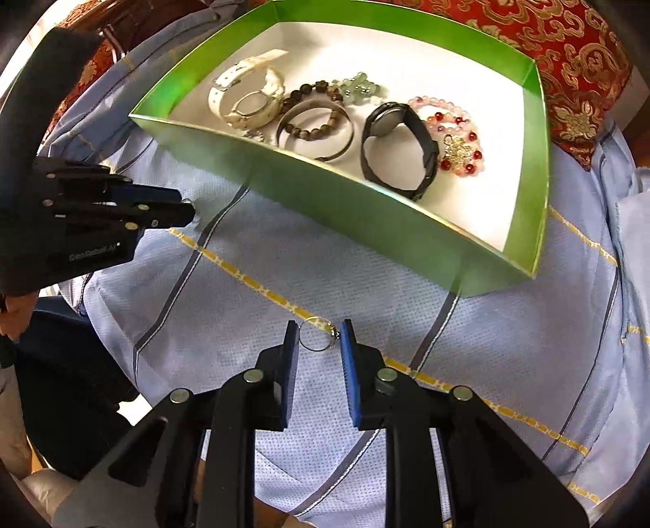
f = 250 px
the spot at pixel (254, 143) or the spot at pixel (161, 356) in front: the spot at pixel (254, 143)
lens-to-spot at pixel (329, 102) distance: 16.8 cm
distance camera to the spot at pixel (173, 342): 15.2 cm
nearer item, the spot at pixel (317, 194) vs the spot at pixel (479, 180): the spot at pixel (317, 194)
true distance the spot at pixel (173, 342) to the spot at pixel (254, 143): 14.5 cm
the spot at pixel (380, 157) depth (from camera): 16.4 cm
